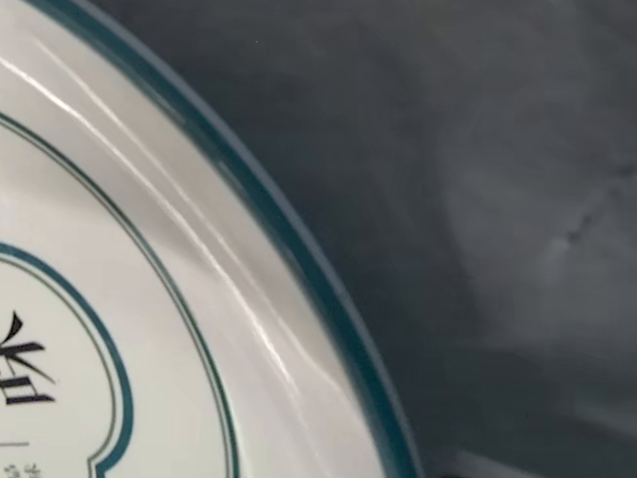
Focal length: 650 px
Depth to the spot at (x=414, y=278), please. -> 11.0 centimetres
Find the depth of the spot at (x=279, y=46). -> 9.8 centimetres
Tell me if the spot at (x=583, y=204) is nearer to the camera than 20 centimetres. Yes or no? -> yes
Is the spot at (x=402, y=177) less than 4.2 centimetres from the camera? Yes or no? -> no
